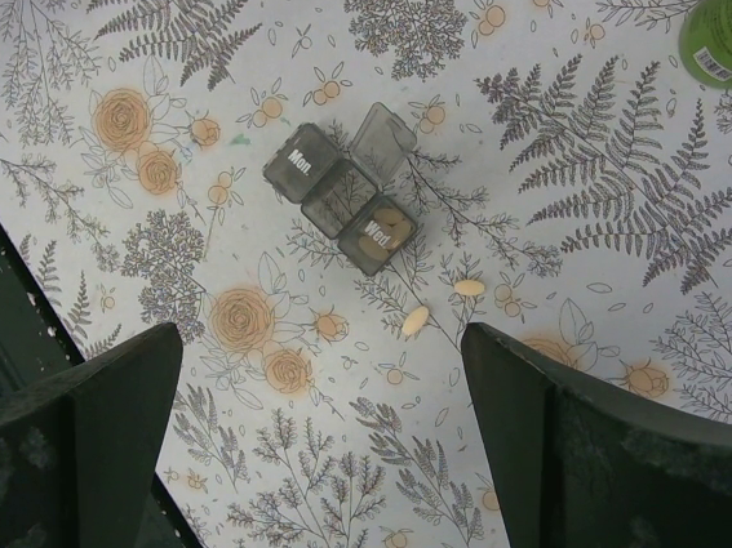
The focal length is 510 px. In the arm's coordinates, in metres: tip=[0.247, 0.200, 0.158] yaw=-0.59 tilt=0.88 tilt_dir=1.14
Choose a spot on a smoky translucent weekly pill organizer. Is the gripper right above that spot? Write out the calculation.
Smoky translucent weekly pill organizer: at (337, 186)
Going straight down, the gripper lands at: (369, 303)
Offset right in the picture ≈ -0.014 m
Offset up in the picture ≈ 0.064 m
Picture right, in the arm's axes = (cos(yaw), sin(yaw)) = (cos(-0.59), sin(-0.59)) = (0.831, -0.556)
Picture up, in the arm's axes = (-sin(yaw), cos(yaw)) = (0.556, 0.831)
Move = offset right × picture right + offset up × picture up = -0.014 × (0.831, -0.556) + 0.064 × (0.556, 0.831) = (0.024, 0.061) m
Goal = tip + move = (0.247, 0.200) + (0.024, 0.061) = (0.271, 0.261) m
Length of the move = √(0.024² + 0.061²) = 0.066 m
Lined up (within 0.02 m)? 0.066 ≥ 0.02, so no
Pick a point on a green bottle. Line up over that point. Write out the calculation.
Green bottle: at (708, 29)
Going straight down, the gripper lands at: (369, 303)
Offset right in the picture ≈ 0.159 m
Offset up in the picture ≈ 0.128 m
Picture right, in the arm's axes = (cos(yaw), sin(yaw)) = (cos(-0.59), sin(-0.59)) = (0.831, -0.556)
Picture up, in the arm's axes = (-sin(yaw), cos(yaw)) = (0.556, 0.831)
Move = offset right × picture right + offset up × picture up = 0.159 × (0.831, -0.556) + 0.128 × (0.556, 0.831) = (0.203, 0.018) m
Goal = tip + move = (0.247, 0.200) + (0.203, 0.018) = (0.450, 0.218) m
Length of the move = √(0.203² + 0.018²) = 0.204 m
Lined up before moving (within 0.02 m)? 0.204 ≥ 0.02, so no
